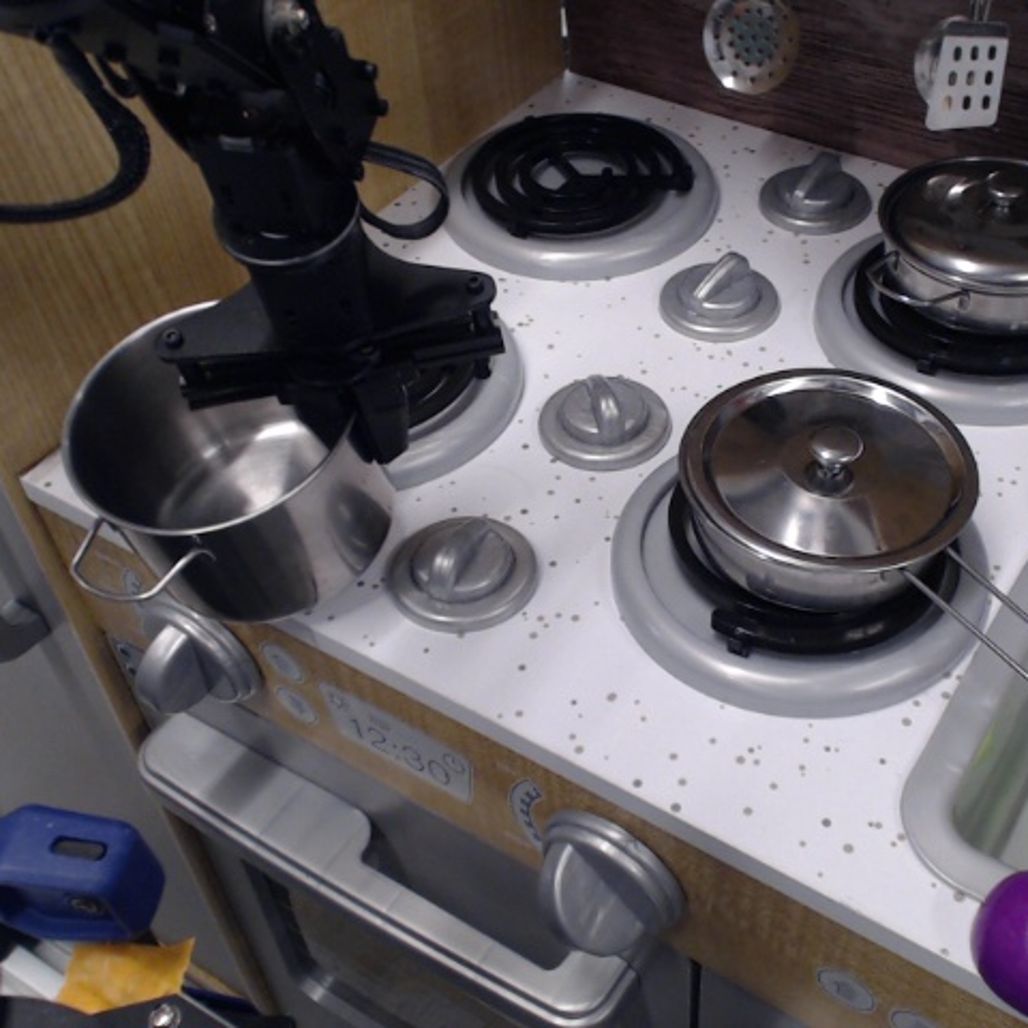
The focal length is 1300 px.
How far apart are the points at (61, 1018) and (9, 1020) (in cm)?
1.0
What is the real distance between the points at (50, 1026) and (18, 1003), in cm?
0.9
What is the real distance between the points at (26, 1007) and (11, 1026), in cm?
0.4
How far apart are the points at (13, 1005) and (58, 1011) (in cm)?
1.0
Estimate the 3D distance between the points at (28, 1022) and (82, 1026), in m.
0.011
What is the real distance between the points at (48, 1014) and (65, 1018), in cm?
0.4
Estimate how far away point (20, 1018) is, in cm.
25.9
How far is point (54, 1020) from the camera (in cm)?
25.8
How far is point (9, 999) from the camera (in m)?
0.261
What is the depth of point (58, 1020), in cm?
25.8
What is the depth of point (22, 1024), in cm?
25.8
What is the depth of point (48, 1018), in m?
0.258
